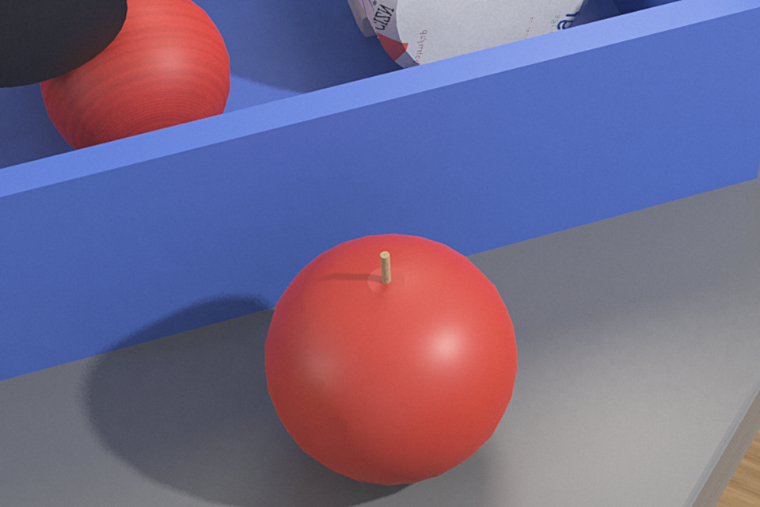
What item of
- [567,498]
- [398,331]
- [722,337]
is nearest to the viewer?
[398,331]

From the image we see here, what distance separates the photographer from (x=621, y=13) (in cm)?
69.9

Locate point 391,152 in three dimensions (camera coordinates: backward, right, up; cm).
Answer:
(-58.4, 0.3, 3.0)

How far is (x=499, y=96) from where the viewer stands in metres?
0.581

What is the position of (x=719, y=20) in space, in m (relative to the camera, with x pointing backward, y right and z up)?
(-0.588, 0.102, 0.070)

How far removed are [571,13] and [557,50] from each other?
75 mm

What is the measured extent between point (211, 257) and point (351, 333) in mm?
81

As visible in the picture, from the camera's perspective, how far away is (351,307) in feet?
1.733

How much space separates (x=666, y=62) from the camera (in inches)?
23.37

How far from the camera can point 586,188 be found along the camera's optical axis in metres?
0.622

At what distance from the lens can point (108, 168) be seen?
0.554 metres

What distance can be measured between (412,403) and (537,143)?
11.4cm

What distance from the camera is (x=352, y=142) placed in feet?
1.889

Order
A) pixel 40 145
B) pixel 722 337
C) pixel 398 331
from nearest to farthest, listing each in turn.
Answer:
pixel 398 331
pixel 722 337
pixel 40 145

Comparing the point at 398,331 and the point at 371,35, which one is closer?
the point at 398,331

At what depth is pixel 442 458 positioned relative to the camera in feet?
1.761

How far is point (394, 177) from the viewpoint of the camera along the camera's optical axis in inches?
23.30

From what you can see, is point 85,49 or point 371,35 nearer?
point 85,49

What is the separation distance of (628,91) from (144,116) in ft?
0.495

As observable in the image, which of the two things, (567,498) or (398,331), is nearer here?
(398,331)

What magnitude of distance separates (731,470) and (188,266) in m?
0.175

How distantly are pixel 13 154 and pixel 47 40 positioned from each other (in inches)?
3.08

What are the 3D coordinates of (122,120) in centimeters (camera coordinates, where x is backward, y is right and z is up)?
(-61.7, -8.1, 4.2)
